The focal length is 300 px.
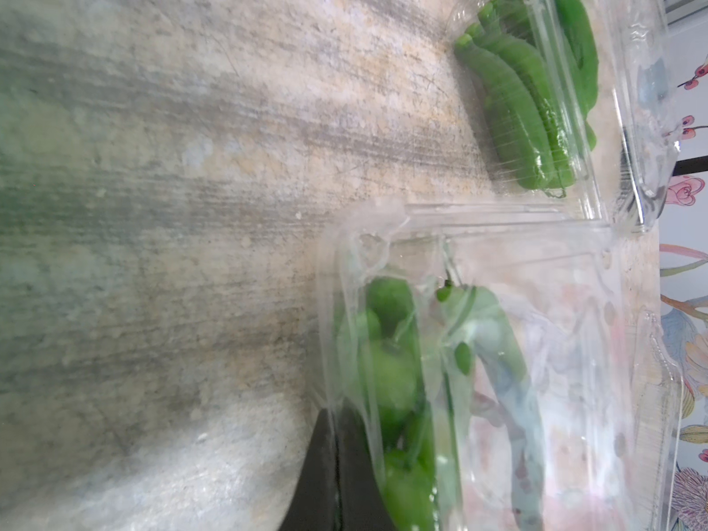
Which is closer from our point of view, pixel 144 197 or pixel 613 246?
pixel 144 197

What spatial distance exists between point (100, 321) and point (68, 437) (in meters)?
0.034

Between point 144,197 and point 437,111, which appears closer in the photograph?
point 144,197

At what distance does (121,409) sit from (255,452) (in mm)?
52

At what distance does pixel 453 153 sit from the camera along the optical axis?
7.40 inches

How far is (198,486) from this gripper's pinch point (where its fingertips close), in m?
0.061

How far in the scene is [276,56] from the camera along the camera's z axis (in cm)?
12.3

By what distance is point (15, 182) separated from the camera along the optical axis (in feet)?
0.261

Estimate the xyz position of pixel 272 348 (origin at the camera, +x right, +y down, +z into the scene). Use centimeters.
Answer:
(-3.4, 3.2, 12.4)

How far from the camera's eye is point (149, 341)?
9.9cm

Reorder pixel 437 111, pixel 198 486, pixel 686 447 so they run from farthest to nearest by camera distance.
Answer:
1. pixel 686 447
2. pixel 437 111
3. pixel 198 486

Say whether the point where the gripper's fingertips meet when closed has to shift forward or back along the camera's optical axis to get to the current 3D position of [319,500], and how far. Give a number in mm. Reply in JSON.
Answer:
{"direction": "back", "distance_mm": 34}

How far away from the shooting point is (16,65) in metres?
0.079

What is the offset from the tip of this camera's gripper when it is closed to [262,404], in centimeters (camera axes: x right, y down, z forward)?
(-3.3, 0.5, 2.6)

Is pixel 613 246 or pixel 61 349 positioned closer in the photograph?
pixel 61 349

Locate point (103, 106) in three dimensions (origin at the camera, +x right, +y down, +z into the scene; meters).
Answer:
(-0.081, -0.048, 0.090)

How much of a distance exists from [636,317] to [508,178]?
348 millimetres

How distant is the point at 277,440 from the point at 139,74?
0.458 feet

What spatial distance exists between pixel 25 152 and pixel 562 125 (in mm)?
244

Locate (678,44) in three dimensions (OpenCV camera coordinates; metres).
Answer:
(0.509, -0.327, 0.490)

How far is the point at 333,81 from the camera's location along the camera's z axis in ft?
0.457

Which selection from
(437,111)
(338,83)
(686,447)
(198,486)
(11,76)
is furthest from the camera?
(686,447)

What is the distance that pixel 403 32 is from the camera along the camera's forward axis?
164 millimetres

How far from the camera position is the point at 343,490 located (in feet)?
0.214

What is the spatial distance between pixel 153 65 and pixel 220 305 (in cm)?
8.3

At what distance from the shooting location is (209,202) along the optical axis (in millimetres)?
109

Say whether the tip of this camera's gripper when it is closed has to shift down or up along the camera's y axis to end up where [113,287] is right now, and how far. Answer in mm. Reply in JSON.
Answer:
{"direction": "up", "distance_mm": 42}
